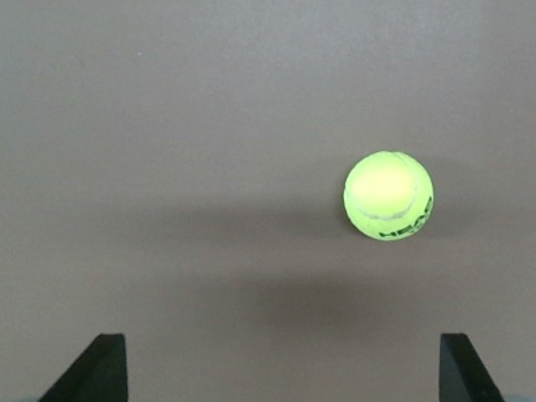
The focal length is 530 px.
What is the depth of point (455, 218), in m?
0.43
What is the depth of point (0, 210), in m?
0.43
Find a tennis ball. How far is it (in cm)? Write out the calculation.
Pixel: (388, 187)
Opposite edges: (344, 195), (432, 195)
Apparent size = 432 - 344 = 88 px
Actual size ≈ 6.4 cm
Depth = focal length * actual size / apparent size = 530 * 6.4 / 88 = 38.5 cm
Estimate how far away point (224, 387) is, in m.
0.44
